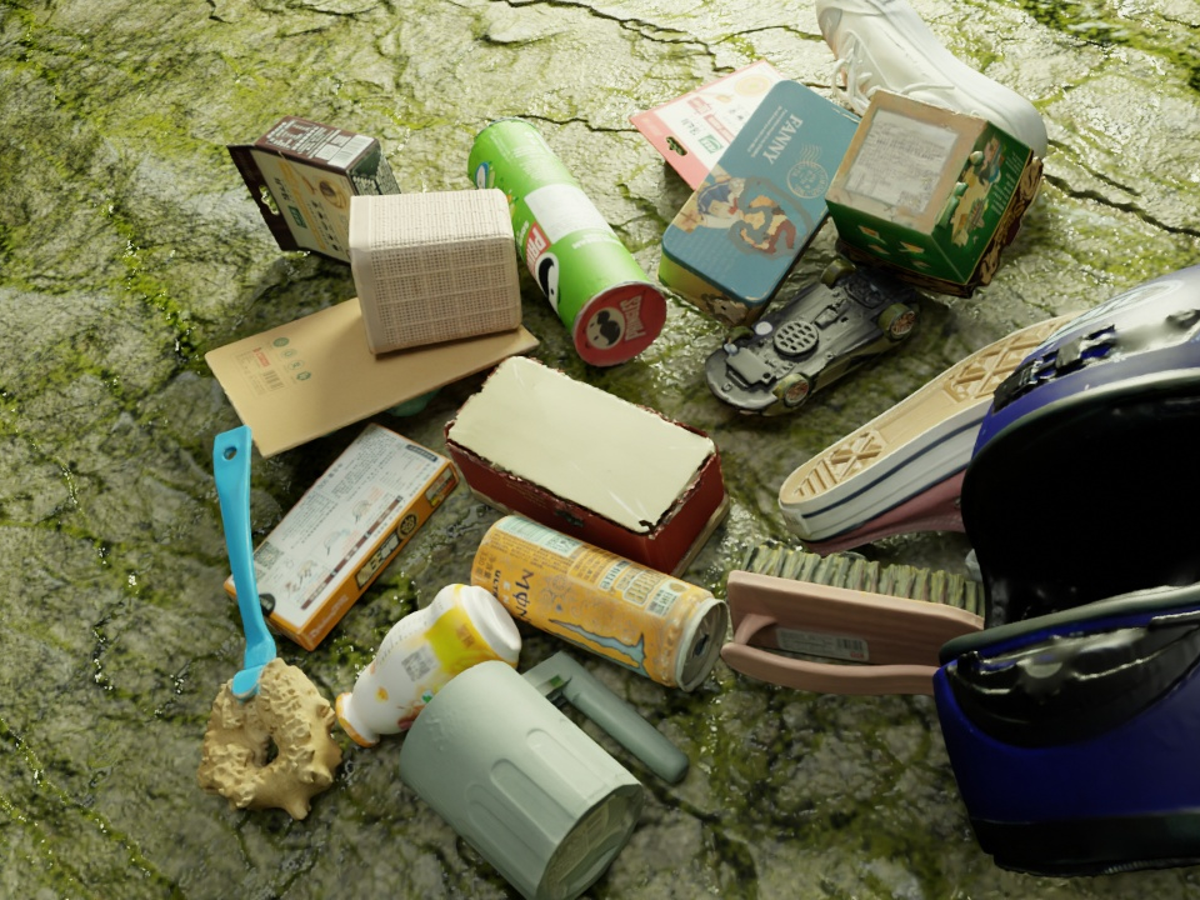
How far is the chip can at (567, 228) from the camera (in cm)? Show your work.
Edges: (489, 124), (641, 353)
Actual size across the line of sight ≈ 20.6 cm
Size in the image = √((641 - 489)² + (353 - 124)²) = 275 px
Focal length ≈ 1150 px
Distance = focal length · actual size / size in the image = 1150 · 20.6 / 275 = 86.1 cm
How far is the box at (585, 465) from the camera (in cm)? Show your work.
Edges: (459, 410), (722, 519)
Actual size across the line of sight ≈ 17.8 cm
Size in the image = √((722 - 459)² + (519 - 410)²) = 285 px
Distance = focal length · actual size / size in the image = 1150 · 17.8 / 285 = 71.8 cm
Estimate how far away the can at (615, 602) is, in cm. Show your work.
Edges: (476, 552), (719, 650)
Actual size across the line of sight ≈ 15.2 cm
Size in the image = √((719 - 476)² + (650 - 552)²) = 262 px
Distance = focal length · actual size / size in the image = 1150 · 15.2 / 262 = 66.7 cm
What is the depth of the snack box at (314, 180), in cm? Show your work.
Edges: (276, 124), (348, 262)
Actual size across the line of sight ≈ 12.3 cm
Size in the image = √((348 - 276)² + (262 - 124)²) = 156 px
Distance = focal length · actual size / size in the image = 1150 · 12.3 / 156 = 90.7 cm
